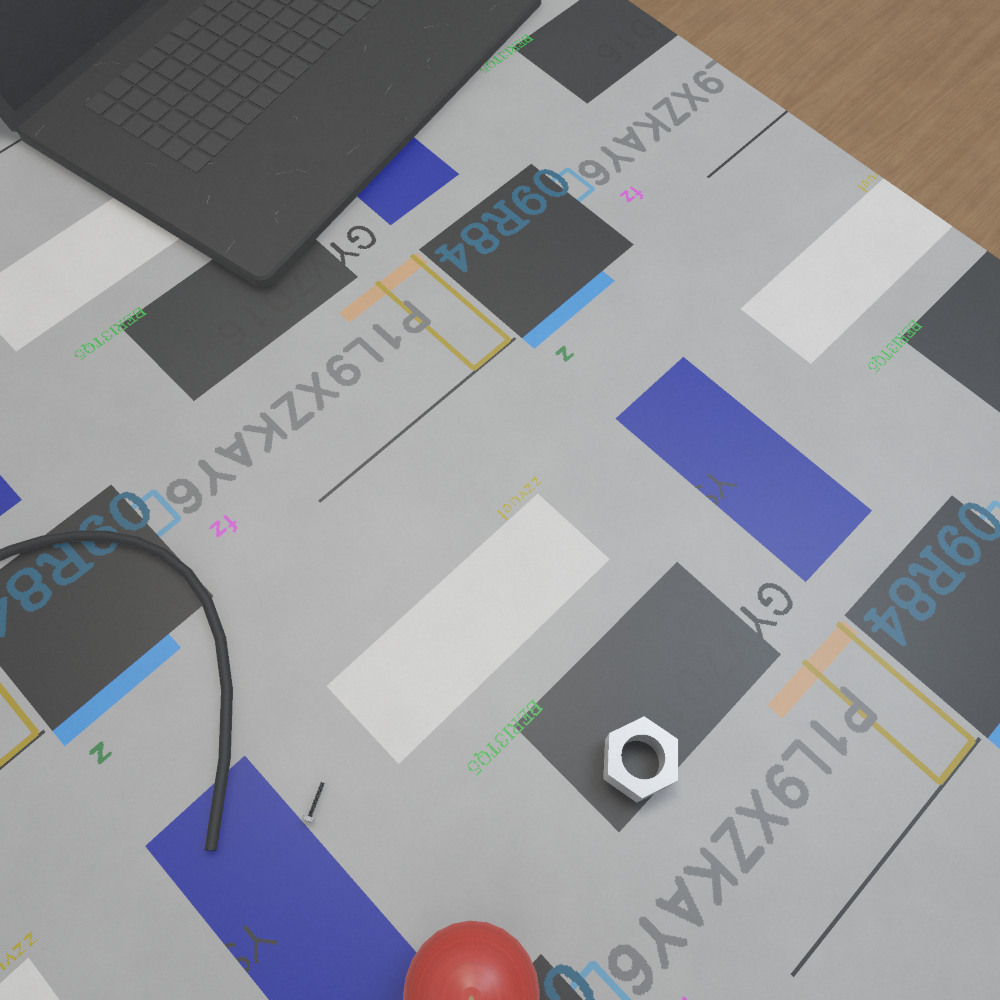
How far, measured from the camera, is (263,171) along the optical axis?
2.335ft

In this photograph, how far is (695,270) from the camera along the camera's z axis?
70.0cm

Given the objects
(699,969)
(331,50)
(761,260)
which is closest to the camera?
(699,969)

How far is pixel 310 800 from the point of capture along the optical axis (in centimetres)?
54.6

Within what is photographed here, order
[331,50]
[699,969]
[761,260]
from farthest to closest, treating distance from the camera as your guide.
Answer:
[331,50]
[761,260]
[699,969]

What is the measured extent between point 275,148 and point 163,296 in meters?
0.142

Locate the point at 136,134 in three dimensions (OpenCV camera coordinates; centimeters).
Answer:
(-26.9, -27.0, 72.2)

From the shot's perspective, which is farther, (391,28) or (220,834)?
(391,28)

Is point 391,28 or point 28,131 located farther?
point 391,28

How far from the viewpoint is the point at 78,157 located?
71.3 centimetres

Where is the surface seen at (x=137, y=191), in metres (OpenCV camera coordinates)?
(-0.260, -0.222, 0.702)

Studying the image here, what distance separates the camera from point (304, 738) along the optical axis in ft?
1.837

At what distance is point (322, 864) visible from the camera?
533 mm

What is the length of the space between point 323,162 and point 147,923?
1.691 ft

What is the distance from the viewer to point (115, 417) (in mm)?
641

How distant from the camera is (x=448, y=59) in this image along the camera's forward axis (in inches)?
29.96

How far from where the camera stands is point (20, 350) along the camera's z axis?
25.97 inches

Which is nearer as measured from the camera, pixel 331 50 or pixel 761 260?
pixel 761 260

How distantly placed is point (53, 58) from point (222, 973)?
2.111 ft

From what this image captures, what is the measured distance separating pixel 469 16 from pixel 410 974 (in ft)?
2.260

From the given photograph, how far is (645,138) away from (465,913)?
1.845ft

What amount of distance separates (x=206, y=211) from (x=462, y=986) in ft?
1.740

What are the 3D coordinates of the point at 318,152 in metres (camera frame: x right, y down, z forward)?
(-0.134, -0.256, 0.720)
